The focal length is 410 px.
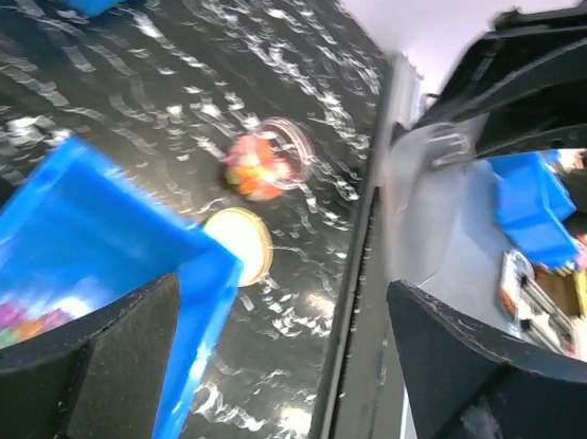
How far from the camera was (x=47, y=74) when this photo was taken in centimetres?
37.4

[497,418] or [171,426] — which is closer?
[497,418]

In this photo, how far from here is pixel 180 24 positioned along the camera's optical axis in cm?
50.0

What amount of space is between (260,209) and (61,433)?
1.388 feet

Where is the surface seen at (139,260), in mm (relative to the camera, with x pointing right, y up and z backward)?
(-141, -38, -376)

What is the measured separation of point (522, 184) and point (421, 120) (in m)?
0.842

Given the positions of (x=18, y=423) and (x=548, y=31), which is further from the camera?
(x=548, y=31)

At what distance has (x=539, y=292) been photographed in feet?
3.247

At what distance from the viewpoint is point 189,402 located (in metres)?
0.261

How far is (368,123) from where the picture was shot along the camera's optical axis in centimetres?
72.2

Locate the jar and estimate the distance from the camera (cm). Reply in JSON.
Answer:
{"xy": [259, 167], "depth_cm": 45.3}

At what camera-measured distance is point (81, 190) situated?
0.334 meters

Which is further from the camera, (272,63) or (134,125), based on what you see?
(272,63)

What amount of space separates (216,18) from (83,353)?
21.56 inches

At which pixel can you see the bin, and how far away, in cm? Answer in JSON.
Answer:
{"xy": [101, 231], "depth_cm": 36.1}

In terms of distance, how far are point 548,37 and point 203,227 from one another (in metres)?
0.329

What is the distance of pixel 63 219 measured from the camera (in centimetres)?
34.4

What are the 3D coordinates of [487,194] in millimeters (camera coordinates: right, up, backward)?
(467, 61, -992)

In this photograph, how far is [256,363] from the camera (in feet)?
1.411
